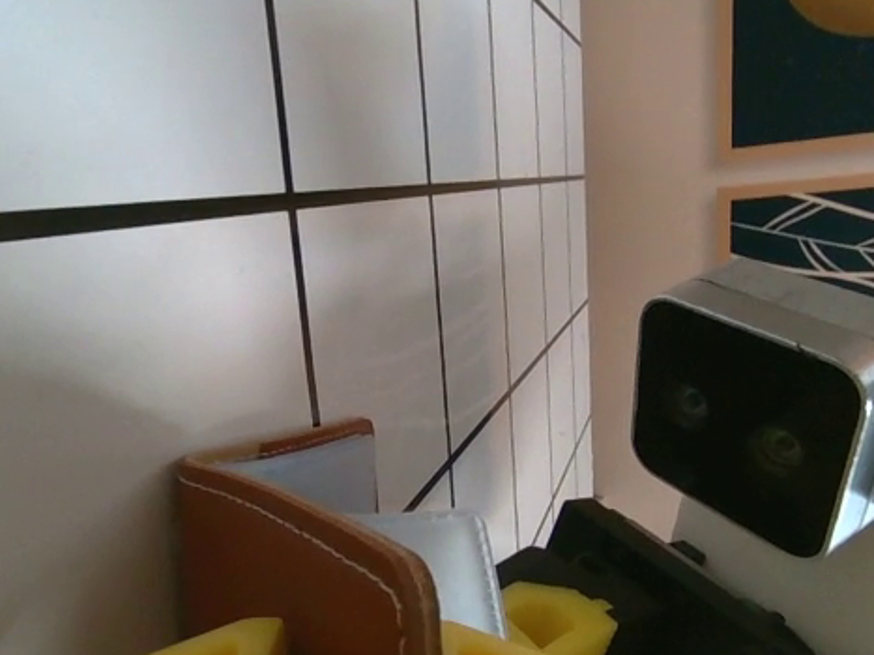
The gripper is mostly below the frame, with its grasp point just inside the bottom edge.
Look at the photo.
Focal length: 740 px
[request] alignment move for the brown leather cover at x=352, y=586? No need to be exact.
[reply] 0 millimetres to the right / 18 millimetres up
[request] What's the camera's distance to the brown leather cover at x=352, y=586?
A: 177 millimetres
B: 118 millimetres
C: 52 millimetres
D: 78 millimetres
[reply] D
